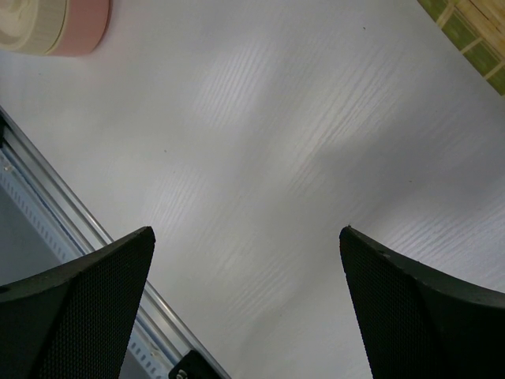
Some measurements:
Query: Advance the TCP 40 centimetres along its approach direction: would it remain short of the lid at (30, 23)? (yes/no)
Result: No.
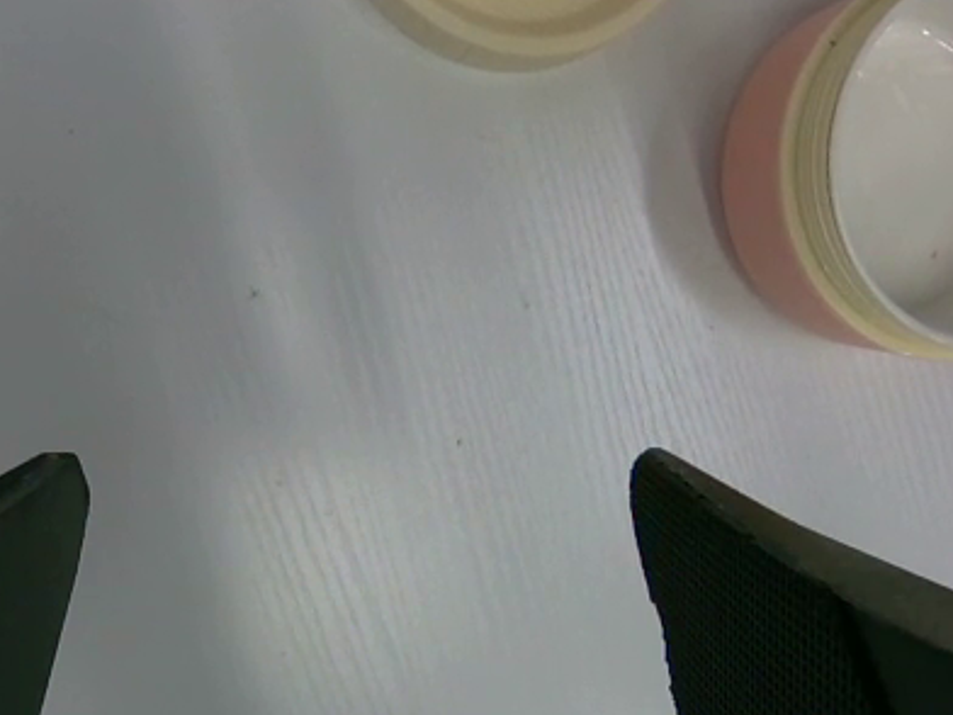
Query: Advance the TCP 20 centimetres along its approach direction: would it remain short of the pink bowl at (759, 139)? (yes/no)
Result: No.
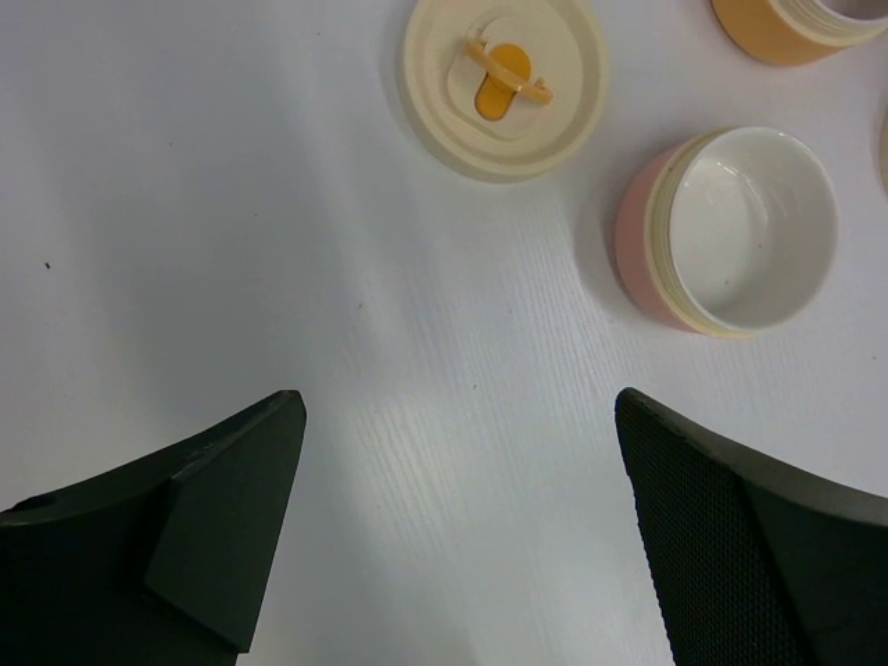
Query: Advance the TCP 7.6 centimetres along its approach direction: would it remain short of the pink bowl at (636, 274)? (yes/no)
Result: Yes.
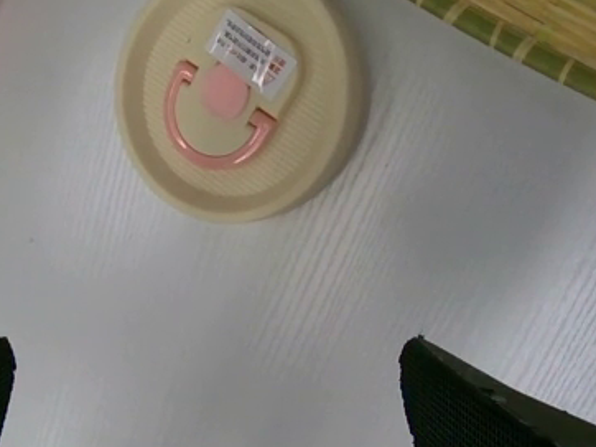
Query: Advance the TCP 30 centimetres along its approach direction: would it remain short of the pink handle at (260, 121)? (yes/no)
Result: No.
